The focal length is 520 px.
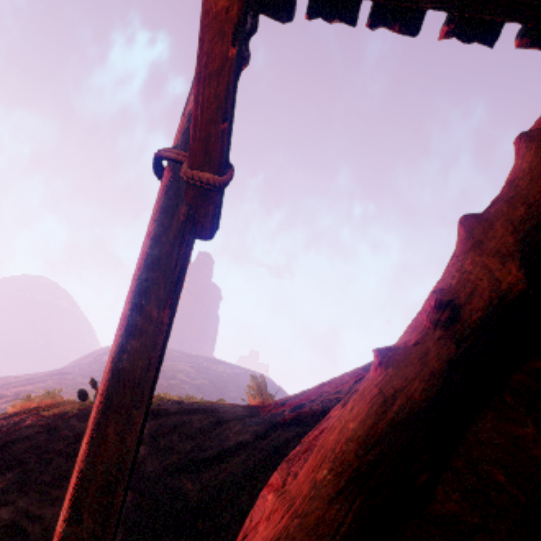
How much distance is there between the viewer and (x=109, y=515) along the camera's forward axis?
2359 mm

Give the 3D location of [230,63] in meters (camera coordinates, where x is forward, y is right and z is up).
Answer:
(2.55, -0.20, 1.02)

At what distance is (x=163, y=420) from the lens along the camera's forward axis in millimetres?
5267

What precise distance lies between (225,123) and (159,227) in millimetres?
655

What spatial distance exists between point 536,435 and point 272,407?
3.38 meters

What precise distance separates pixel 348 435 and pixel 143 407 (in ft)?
3.23

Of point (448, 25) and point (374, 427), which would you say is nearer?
point (374, 427)

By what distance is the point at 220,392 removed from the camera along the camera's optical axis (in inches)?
2947

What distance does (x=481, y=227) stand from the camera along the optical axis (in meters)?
2.88

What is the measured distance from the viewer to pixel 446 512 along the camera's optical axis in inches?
94.8

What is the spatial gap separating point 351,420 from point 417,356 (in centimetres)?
43

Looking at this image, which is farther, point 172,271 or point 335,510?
point 172,271

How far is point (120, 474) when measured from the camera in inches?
95.1

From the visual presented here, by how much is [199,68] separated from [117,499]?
82.5 inches

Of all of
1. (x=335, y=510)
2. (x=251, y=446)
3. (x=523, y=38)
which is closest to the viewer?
(x=335, y=510)

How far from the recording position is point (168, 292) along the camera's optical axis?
271cm

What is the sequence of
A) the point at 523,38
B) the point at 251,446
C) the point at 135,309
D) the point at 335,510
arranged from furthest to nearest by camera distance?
the point at 251,446 → the point at 523,38 → the point at 135,309 → the point at 335,510

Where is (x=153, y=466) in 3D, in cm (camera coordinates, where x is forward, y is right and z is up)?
(463, -106, -174)

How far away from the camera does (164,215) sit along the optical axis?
2.85 metres

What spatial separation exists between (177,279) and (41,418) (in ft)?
12.3

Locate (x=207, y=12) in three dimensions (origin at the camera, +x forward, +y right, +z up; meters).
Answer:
(2.46, -0.31, 1.22)

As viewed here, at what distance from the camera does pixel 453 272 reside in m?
2.73
